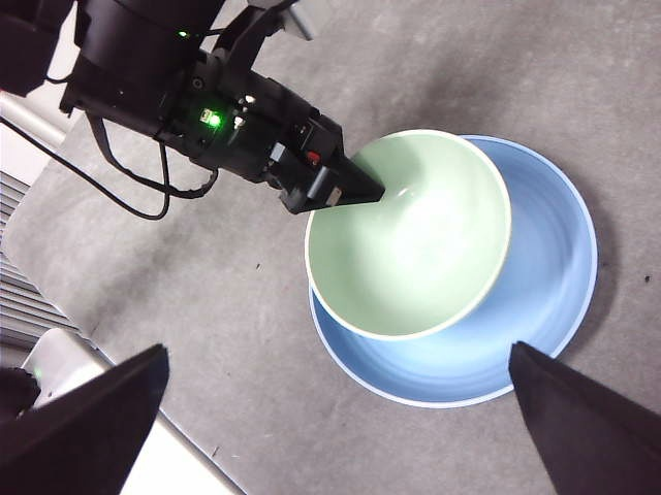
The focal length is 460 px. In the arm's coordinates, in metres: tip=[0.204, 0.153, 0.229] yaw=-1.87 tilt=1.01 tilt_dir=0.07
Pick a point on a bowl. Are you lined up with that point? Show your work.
Bowl: pixel (414, 237)
Spot straight below the gripper: (511, 454)
Offset right in the picture: about -0.035 m
Offset up in the picture: about 0.142 m
Picture right, in the arm's axes = (cos(yaw), sin(yaw)) = (cos(-1.87), sin(-1.87)) = (-0.295, -0.956)
Picture up, in the arm's axes = (-sin(yaw), cos(yaw)) = (0.956, -0.295)
Move = offset right * picture right + offset up * picture up = -0.035 * (-0.295, -0.956) + 0.142 * (0.956, -0.295) = (0.146, -0.008) m
New position = tip + move = (0.204, 0.153) + (0.146, -0.008) = (0.350, 0.145) m
Distance to move = sqrt(0.146^2 + (-0.008)^2) = 0.146 m
Lined up (within 0.02 m)? 0.146 >= 0.02, so no
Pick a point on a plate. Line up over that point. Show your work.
Plate: pixel (548, 309)
Spot straight below the gripper: (511, 454)
Offset right in the picture: about 0.039 m
Offset up in the picture: about 0.081 m
Picture right, in the arm's axes = (cos(yaw), sin(yaw)) = (cos(-1.87), sin(-1.87)) = (-0.295, -0.956)
Picture up, in the arm's axes = (-sin(yaw), cos(yaw)) = (0.956, -0.295)
Move = offset right * picture right + offset up * picture up = 0.039 * (-0.295, -0.956) + 0.081 * (0.956, -0.295) = (0.066, -0.061) m
New position = tip + move = (0.204, 0.153) + (0.066, -0.061) = (0.270, 0.092) m
Distance to move = sqrt(0.066^2 + (-0.061)^2) = 0.090 m
Lined up before moving (within 0.02 m)? 0.090 >= 0.02, so no
